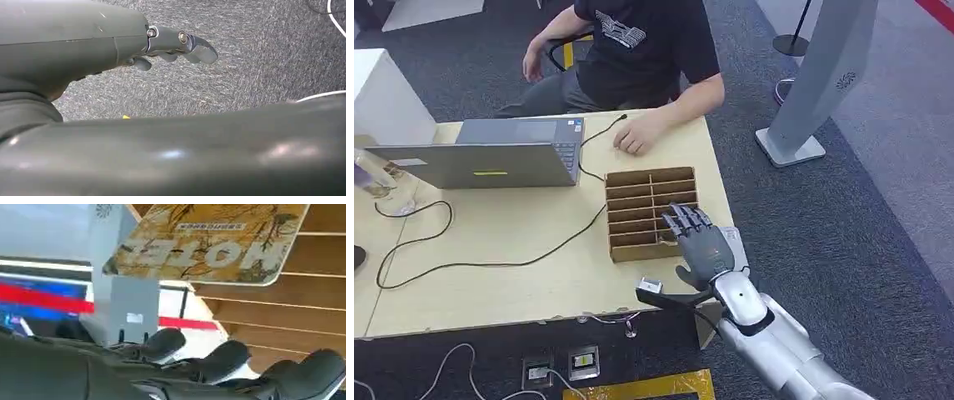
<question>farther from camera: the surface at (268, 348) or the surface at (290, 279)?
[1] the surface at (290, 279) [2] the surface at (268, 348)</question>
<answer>[2] the surface at (268, 348)</answer>
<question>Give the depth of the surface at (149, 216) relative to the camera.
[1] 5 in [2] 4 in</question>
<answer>[1] 5 in</answer>
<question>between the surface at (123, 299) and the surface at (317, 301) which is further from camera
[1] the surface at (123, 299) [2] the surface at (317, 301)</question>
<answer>[1] the surface at (123, 299)</answer>
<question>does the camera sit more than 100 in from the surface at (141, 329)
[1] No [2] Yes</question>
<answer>[1] No</answer>
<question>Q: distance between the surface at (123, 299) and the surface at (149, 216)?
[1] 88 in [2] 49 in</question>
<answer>[2] 49 in</answer>
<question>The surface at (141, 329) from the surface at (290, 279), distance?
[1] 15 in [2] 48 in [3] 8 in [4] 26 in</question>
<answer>[2] 48 in</answer>
